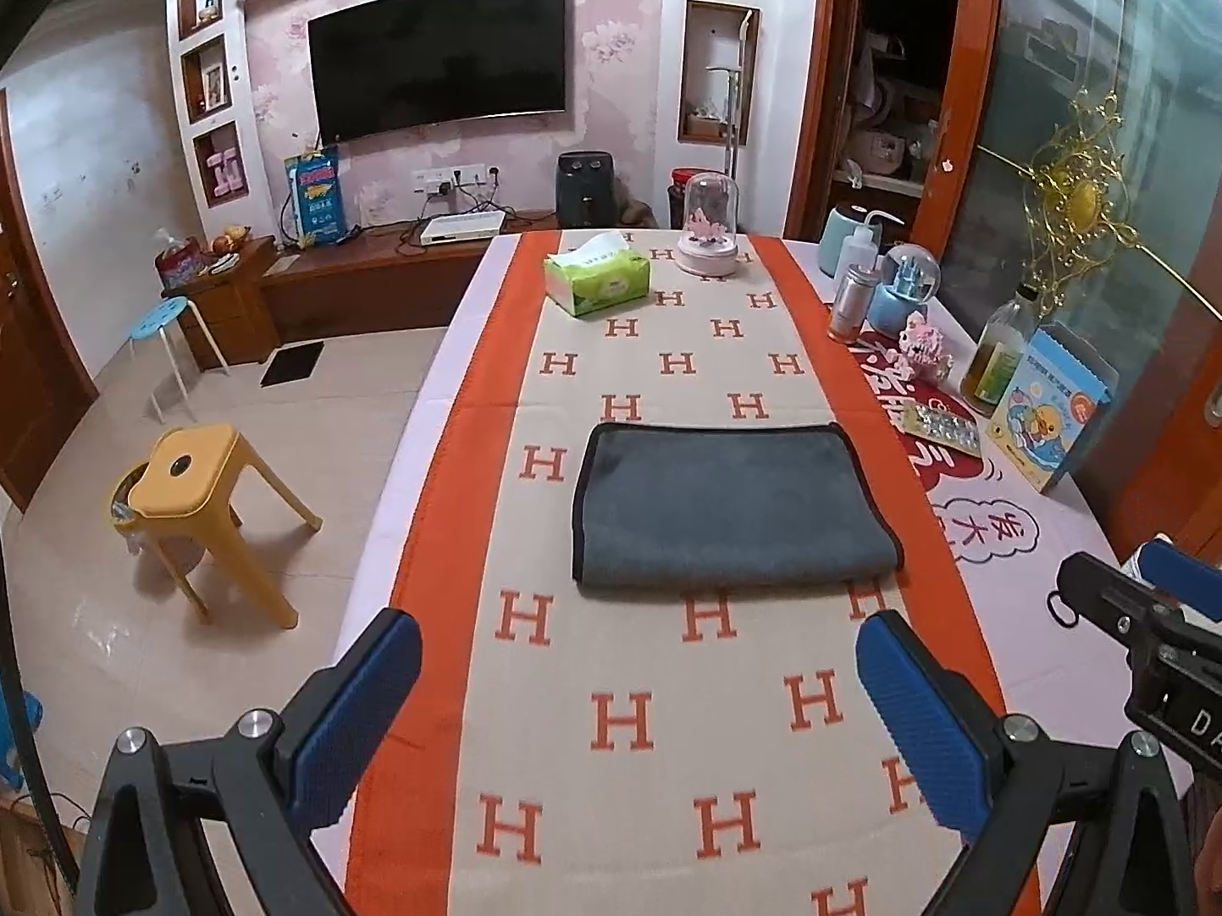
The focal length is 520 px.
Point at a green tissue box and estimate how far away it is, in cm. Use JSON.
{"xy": [605, 273], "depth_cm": 70.9}
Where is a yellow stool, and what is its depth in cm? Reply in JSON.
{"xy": [187, 510], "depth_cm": 81.8}
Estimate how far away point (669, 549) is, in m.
0.44
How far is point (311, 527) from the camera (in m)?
1.34
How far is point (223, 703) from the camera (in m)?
0.94
